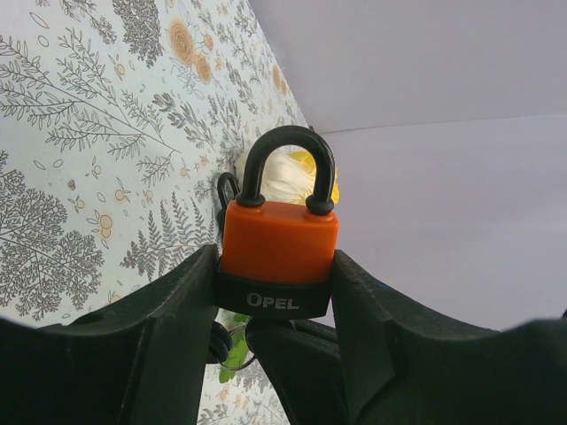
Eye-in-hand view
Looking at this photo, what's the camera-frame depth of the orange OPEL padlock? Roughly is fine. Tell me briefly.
Depth: 124 mm.

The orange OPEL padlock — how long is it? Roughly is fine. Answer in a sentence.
My estimate is 71 mm.

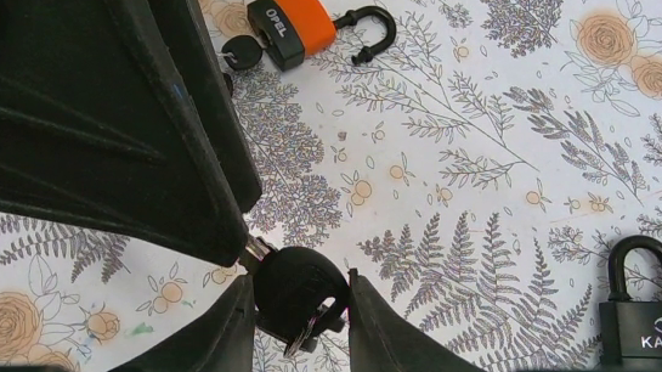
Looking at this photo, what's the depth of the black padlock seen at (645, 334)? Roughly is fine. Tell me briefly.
Depth: 263 mm.

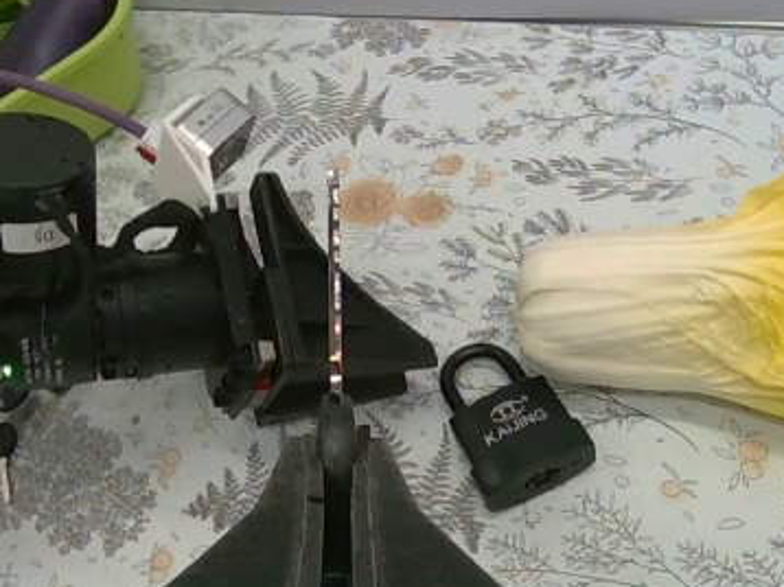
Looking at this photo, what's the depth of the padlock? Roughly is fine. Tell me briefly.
Depth: 404 mm.

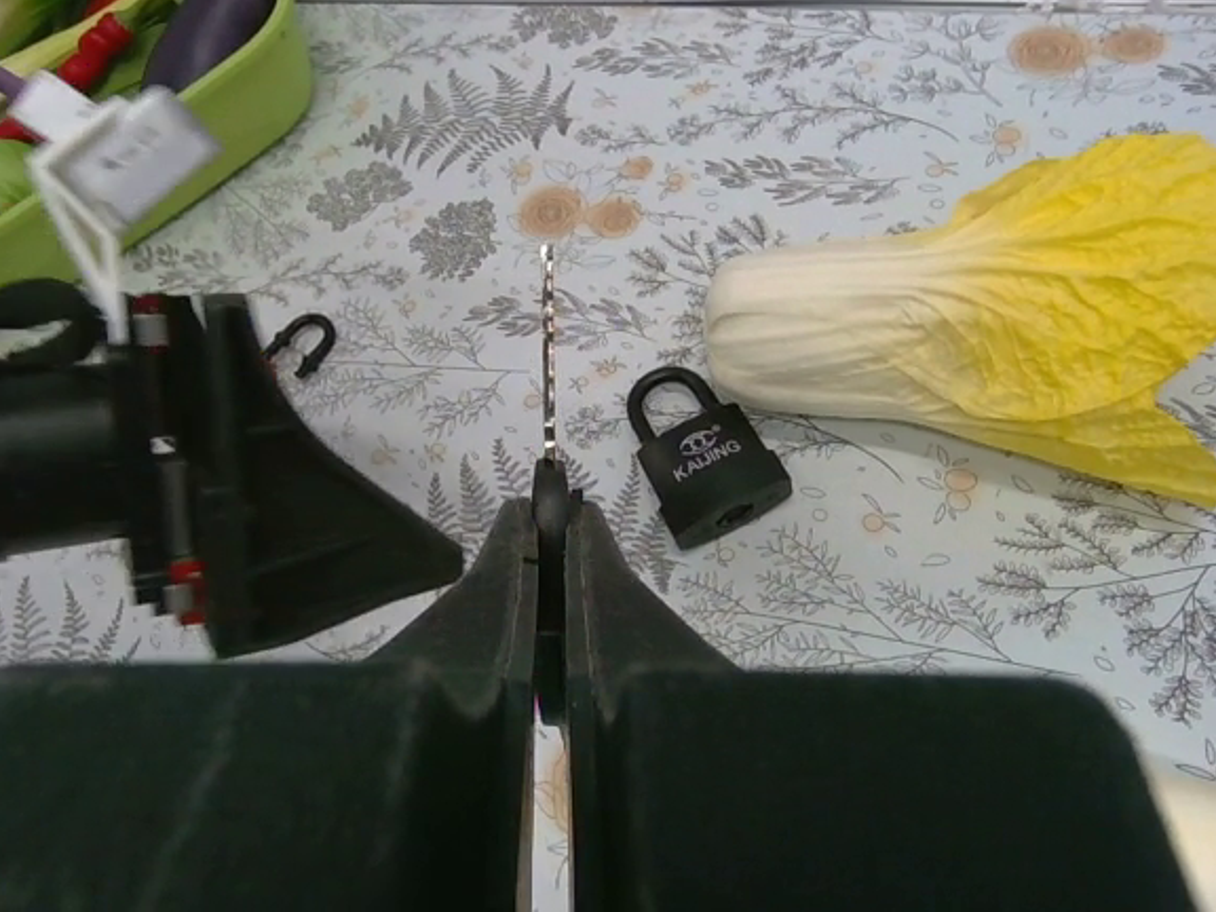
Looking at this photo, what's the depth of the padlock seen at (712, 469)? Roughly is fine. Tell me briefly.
Depth: 363 mm.

